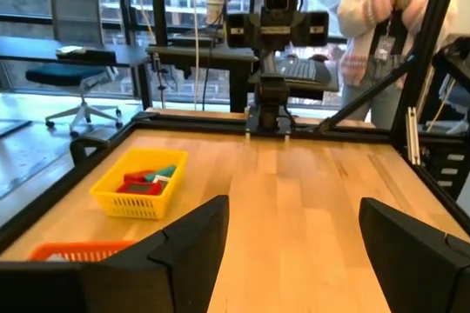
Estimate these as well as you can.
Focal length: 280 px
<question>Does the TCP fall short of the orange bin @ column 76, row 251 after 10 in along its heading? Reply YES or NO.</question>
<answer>NO</answer>
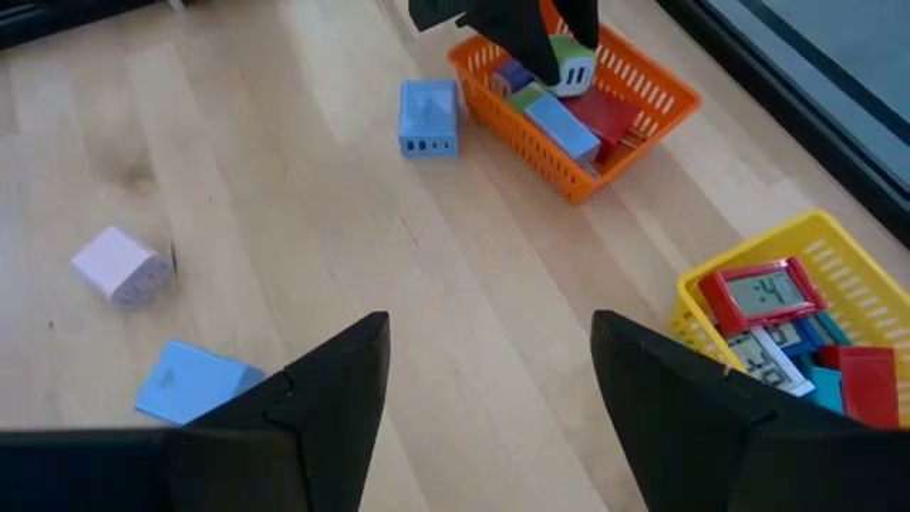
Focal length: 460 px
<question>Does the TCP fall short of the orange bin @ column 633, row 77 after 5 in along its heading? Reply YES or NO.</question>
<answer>YES</answer>
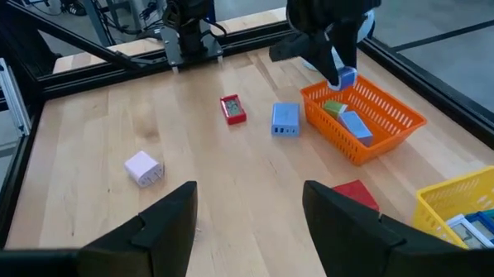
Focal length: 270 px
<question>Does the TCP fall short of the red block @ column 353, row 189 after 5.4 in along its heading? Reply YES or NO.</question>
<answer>YES</answer>
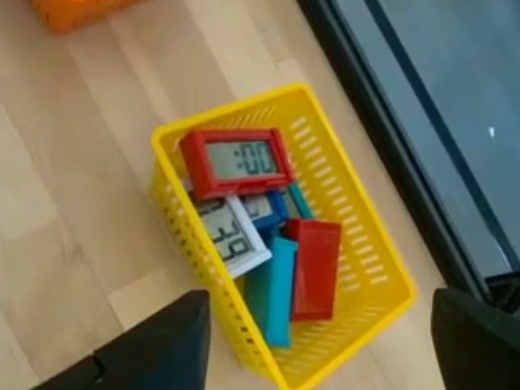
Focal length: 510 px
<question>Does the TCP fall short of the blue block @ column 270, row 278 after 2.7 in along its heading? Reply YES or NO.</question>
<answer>YES</answer>
